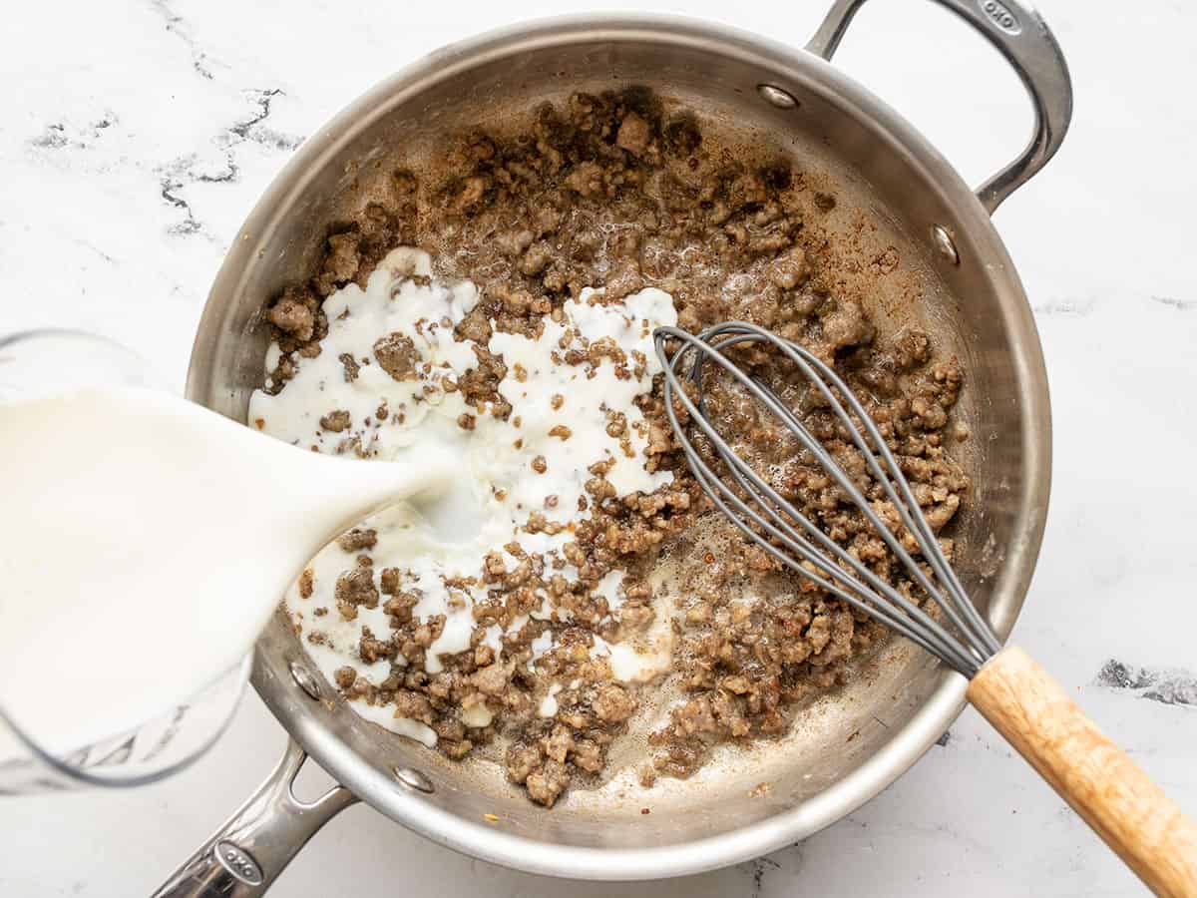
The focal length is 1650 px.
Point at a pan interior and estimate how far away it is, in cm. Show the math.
Pixel: (896, 299)
Edge pixels: (513, 48), (848, 808)
Span in the image = sqrt((848 - 513)**2 + (808 - 48)**2) = 831 px
Actual span ~ 25.8 cm
Distance = focal length * actual span / span in the image = 1650 * 25.8 / 831 = 51.2 cm
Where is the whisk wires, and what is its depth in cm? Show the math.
Pixel: (795, 525)
Edge pixels: (665, 328), (980, 666)
Span in the image = sqrt((980 - 665)**2 + (666 - 328)**2) = 462 px
Actual span ~ 13.7 cm
Distance = focal length * actual span / span in the image = 1650 * 13.7 / 462 = 48.9 cm
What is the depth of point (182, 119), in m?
0.531
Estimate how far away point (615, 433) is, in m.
0.528
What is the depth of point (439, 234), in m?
0.538
